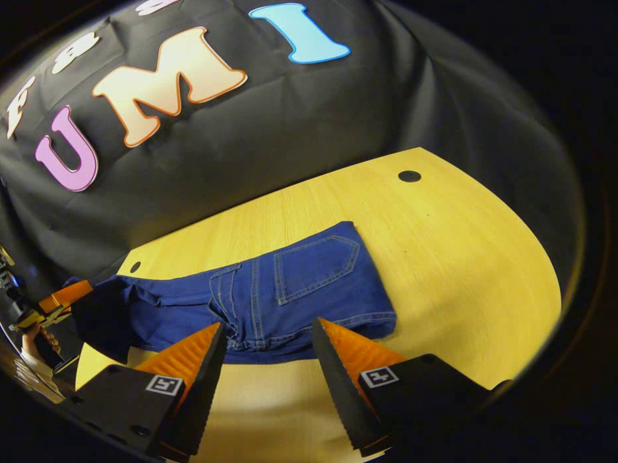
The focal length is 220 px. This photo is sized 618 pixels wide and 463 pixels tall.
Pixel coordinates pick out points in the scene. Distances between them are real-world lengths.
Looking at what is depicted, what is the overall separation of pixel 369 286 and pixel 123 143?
0.675 meters

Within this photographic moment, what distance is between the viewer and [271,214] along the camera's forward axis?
1.697 ft

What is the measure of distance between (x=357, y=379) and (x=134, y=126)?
668 millimetres

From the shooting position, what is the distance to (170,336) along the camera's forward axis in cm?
27.0

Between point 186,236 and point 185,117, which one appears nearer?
point 185,117

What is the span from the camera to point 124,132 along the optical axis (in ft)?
1.114

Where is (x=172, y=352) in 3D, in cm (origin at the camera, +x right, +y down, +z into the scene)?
(-7.1, 7.8, 8.0)

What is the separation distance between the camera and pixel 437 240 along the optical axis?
11.94 inches

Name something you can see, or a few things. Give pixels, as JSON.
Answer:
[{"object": "yellow table", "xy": [469, 256]}]

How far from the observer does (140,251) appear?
0.594 m

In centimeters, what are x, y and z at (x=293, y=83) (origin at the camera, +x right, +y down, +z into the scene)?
(-1.1, -39.2, 37.8)

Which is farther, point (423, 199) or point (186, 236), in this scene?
point (186, 236)

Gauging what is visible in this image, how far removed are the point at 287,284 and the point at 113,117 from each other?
648 mm

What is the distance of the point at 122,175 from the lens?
16.40 inches

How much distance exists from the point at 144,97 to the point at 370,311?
26.67 inches

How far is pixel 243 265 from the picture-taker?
343 mm

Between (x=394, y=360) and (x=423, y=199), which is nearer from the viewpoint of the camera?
(x=394, y=360)

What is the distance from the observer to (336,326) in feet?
0.429
